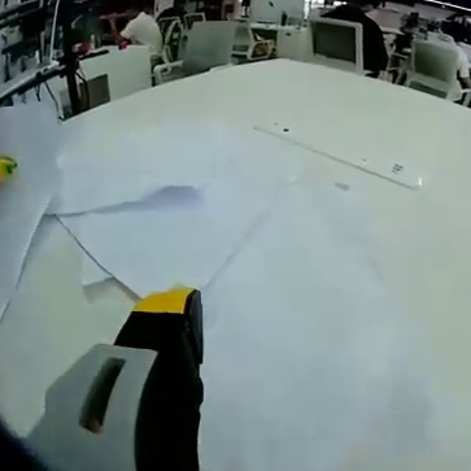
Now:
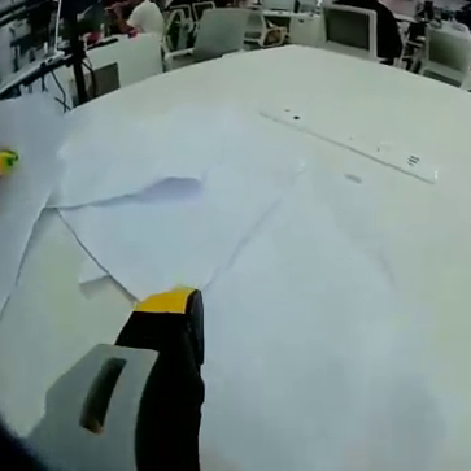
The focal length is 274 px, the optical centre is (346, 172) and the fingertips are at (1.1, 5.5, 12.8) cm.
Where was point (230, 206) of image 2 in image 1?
[226, 213]
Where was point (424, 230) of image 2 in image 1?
[410, 233]
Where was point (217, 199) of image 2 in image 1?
[213, 207]
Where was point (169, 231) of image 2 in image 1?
[169, 236]
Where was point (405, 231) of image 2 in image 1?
[392, 234]
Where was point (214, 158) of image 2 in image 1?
[208, 169]
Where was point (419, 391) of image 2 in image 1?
[416, 392]
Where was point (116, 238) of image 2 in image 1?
[118, 243]
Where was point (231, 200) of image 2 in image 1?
[227, 207]
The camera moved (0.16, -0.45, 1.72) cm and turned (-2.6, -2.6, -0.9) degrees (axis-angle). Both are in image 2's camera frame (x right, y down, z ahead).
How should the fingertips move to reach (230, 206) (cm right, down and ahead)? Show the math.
Same point in image 1: (226, 213)
Lens distortion: too large to triangulate
Depth by eye ≈ 25.3 cm
Right of the camera ≈ -11.6 cm
Down from the camera ≈ 3.4 cm
Offset = (right, down, depth) - fingertips = (-11.6, 3.4, 25.3) - (1.1, 5.5, 12.8) = (-12.7, -2.1, 12.5) cm
Is that point where the fingertips would close? no
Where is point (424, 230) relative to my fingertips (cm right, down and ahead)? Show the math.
Same point in image 1: (410, 233)
Lens distortion: small
Without the rotation = (410, 233) rotated by (2.6, 2.6, 0.9) degrees = (422, 222)
Disparity in y = 222 - 230 = -8 px, too small to triangulate
Depth by eye ≈ 26.5 cm
Right of the camera ≈ 7.9 cm
Down from the camera ≈ 5.8 cm
Offset = (right, down, depth) - fingertips = (7.9, 5.8, 26.5) - (1.1, 5.5, 12.8) = (6.8, 0.3, 13.7) cm
Is that point where the fingertips would close? no
